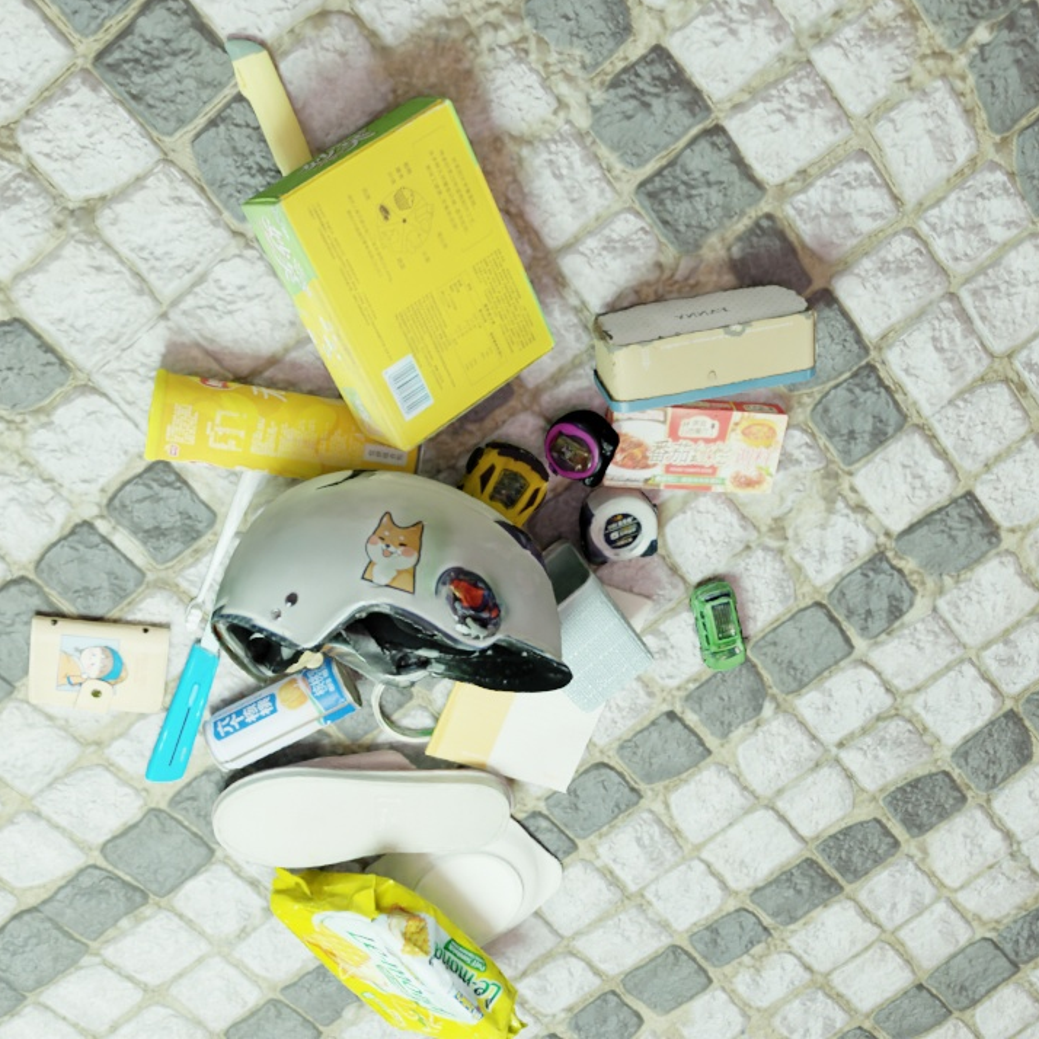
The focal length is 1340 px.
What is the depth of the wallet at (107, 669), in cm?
114.8
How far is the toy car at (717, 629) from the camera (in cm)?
121.6
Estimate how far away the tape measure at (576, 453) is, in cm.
110.1
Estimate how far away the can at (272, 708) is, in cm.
117.5
